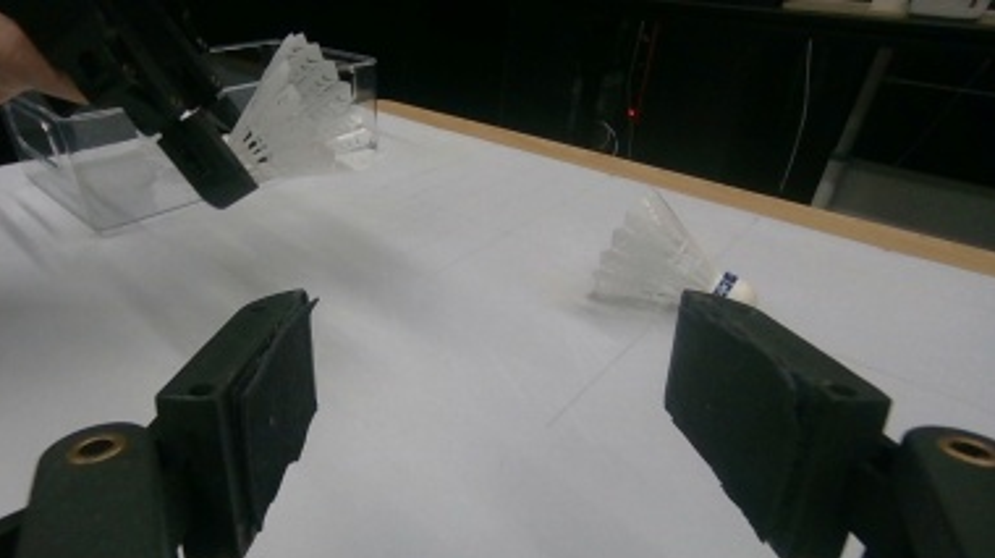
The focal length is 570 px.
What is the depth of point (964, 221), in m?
1.29
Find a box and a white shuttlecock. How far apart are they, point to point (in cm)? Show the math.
Box: pixel (103, 168), depth ≈ 35.7 cm
White shuttlecock: pixel (299, 134), depth ≈ 26.0 cm
Offset in the image plane ≈ 15.0 cm
Depth offset = 35.7 - 26.0 = 9.7 cm
Total distance = sqrt(offset in the image plane^2 + depth offset^2) = sqrt(15.0^2 + 9.7^2) = 17.9 cm
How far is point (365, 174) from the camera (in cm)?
47.0
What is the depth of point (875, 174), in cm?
136.0
